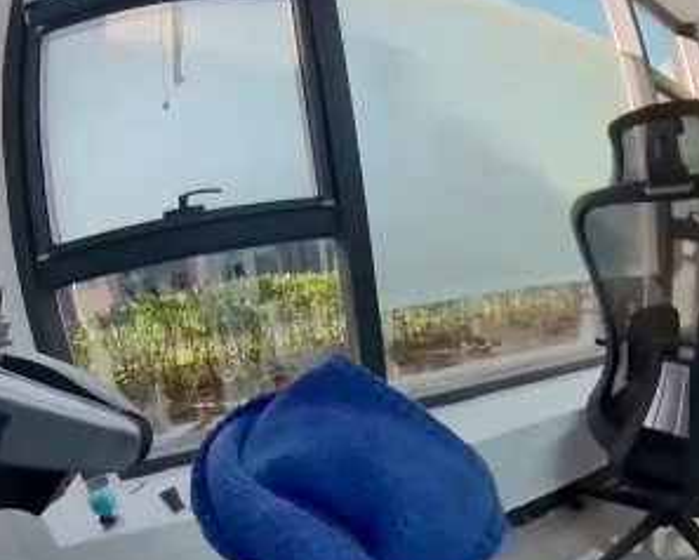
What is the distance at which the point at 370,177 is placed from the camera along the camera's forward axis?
118.3 centimetres

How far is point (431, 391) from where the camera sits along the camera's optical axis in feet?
3.86

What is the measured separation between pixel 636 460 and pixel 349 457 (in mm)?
935

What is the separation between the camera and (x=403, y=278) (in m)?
1.21

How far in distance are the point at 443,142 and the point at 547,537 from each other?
4.542 feet

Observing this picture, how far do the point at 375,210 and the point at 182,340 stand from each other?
0.73m

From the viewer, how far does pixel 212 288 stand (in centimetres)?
106.6

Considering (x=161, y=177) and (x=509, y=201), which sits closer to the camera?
(x=161, y=177)

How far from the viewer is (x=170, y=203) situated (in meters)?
1.00

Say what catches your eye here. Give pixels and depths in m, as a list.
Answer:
- cloth (344, 507): 0.076 m

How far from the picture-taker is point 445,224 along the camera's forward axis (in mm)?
1268

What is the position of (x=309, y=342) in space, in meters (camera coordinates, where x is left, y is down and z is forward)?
(0.131, 0.198, 1.146)

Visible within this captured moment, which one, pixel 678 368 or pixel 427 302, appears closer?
pixel 678 368

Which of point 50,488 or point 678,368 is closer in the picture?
point 50,488

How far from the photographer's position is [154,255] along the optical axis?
94.2 cm

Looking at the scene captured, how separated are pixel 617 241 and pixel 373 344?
702mm

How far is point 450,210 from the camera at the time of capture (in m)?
1.27

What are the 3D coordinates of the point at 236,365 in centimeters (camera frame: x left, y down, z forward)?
(36.0, 25.8, 107.7)
